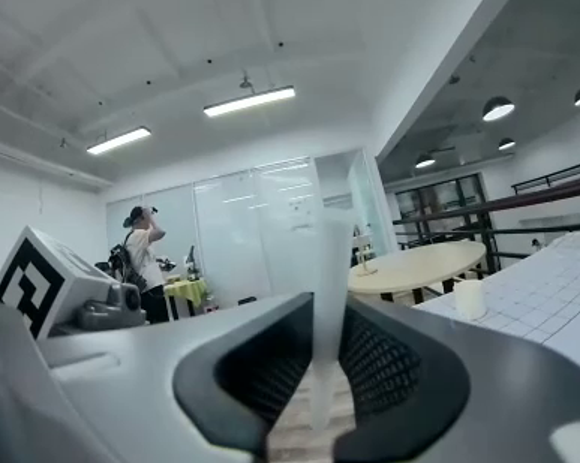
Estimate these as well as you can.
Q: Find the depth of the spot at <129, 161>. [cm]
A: 417.3cm.
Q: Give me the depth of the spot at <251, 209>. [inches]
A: 147.6in.
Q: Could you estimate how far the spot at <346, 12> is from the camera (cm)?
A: 198.3cm.
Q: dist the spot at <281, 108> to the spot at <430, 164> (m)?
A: 3.995m.
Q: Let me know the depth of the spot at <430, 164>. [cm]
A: 484.9cm.
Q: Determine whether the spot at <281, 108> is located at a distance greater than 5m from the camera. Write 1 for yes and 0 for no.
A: 0
